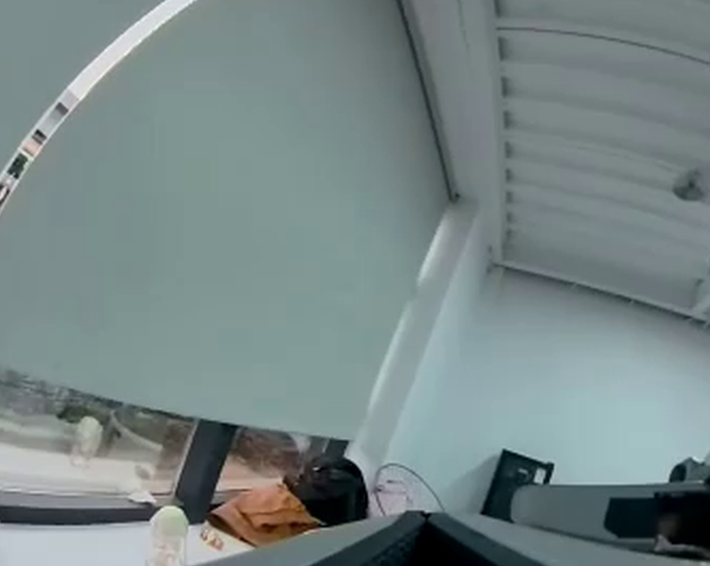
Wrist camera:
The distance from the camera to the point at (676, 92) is 3.7 feet.
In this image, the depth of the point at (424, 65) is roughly 5.2 feet.
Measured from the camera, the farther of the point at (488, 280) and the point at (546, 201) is the point at (488, 280).
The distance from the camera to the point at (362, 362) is 5.6 feet.
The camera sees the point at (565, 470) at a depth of 6.4 feet.
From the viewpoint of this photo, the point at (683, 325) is 6.8 feet away.
